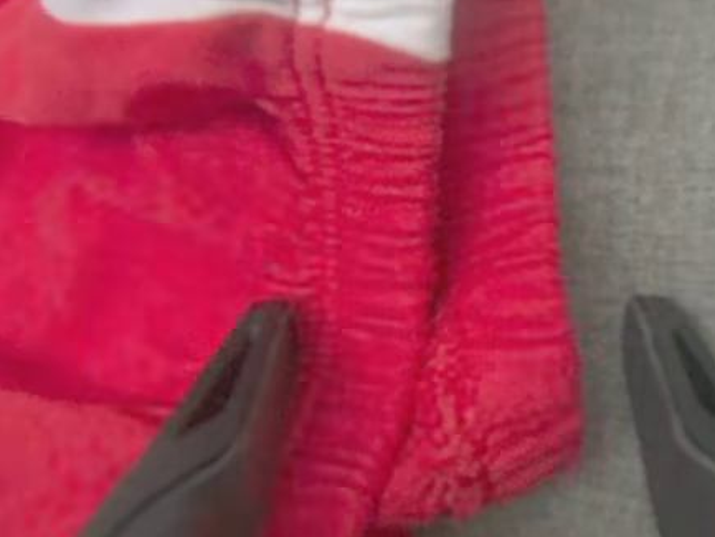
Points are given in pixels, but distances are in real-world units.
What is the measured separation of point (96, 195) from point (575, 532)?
87 mm

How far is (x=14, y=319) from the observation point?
0.456ft

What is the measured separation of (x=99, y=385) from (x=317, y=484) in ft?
0.14

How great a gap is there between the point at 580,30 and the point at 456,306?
4.5 cm

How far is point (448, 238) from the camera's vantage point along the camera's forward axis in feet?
0.33

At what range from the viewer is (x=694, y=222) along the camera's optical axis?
9.5cm

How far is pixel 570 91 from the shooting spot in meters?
0.11

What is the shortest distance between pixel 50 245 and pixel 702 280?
0.329 feet

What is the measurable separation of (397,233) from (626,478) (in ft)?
0.13

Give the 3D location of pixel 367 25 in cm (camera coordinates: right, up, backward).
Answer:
(0.1, 2.5, -8.2)

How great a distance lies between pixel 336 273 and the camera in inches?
3.98

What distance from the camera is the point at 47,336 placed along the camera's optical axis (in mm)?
136

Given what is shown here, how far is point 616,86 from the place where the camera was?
4.16 inches

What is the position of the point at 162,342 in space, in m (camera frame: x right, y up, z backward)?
(-0.028, -0.011, -0.125)

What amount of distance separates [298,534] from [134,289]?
4.9 centimetres

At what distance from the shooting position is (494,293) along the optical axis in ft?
0.32

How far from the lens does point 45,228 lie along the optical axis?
5.45 inches

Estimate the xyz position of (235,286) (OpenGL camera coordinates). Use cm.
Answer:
(-1.7, -0.2, -12.0)
